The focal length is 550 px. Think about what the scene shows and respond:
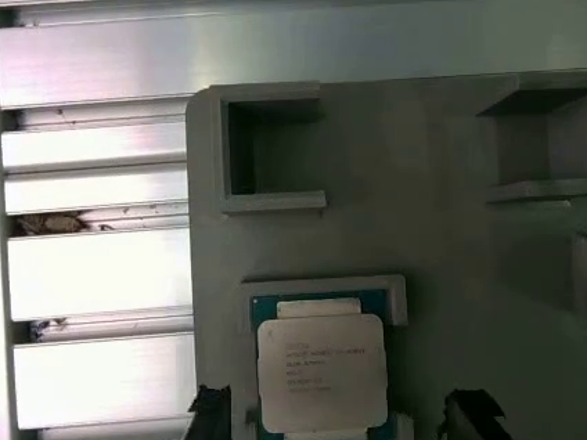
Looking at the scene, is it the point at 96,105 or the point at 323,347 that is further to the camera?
the point at 96,105

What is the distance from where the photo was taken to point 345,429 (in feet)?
0.618

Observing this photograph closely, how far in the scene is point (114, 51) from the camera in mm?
206

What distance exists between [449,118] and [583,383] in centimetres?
11.1

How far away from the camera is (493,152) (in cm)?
20.1

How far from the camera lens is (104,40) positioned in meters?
0.206

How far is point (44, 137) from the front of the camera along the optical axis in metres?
0.207

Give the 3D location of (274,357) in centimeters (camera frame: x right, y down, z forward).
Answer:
(-0.6, 4.6, 18.7)

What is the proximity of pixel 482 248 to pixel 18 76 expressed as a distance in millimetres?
186

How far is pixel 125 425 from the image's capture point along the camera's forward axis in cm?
20.9

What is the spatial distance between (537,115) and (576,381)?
3.95 inches

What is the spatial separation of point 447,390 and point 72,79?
0.182 meters

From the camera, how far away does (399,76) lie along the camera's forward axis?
207 mm

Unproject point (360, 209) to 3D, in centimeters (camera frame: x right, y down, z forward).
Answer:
(2.5, -0.4, 20.1)

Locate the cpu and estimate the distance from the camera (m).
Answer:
(321,372), 0.187 m

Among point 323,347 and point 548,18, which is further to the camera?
point 548,18

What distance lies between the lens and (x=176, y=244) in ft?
0.678
